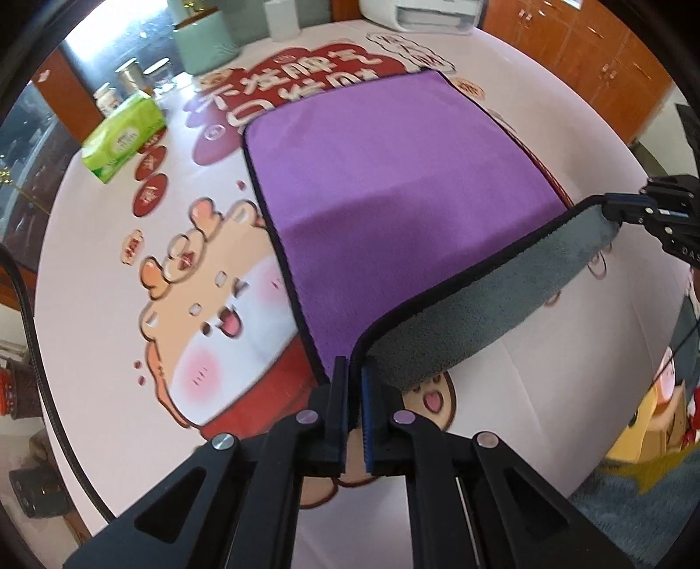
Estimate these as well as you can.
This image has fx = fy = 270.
The cartoon-print cover at pixel (x=131, y=307) — depth?
Around 193 mm.

Estimate how far the cartoon-print cover at pixel (x=131, y=307) lies from the point at (x=505, y=344) in the physical scene.
Around 322 mm.

Quick one: depth of the purple towel at pixel (x=385, y=184)?
212 mm from the camera.

Camera-to-point at (x=433, y=194) range?
Around 208 mm.

Checking: how far is the point at (x=348, y=154) from the purple towel at pixel (x=385, y=184)?
Estimated: 48 mm.

the point at (x=529, y=178) further than 340 mm from cam
Write 1 for yes and 0 for no.
0

I need the actual distance from the point at (x=355, y=309) to the point at (x=433, y=194), not the on-screen one.
Just about 120 mm.

